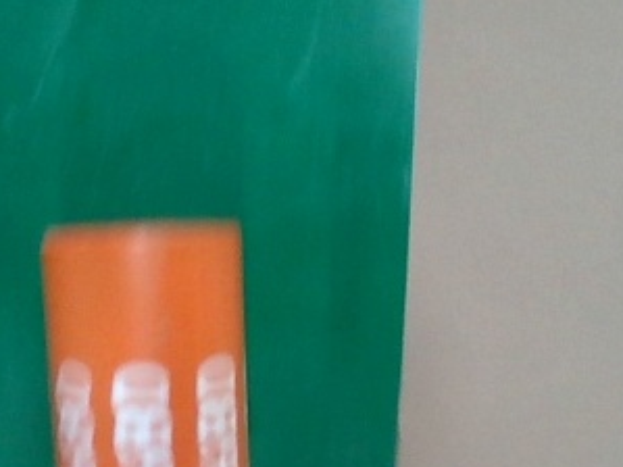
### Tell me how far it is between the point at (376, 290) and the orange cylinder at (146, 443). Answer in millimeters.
77

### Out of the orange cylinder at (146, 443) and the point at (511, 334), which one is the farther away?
point at (511, 334)

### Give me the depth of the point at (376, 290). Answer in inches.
8.5

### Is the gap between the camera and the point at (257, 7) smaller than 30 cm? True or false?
True.

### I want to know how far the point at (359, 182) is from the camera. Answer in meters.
0.215

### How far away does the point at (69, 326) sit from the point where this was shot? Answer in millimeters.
173

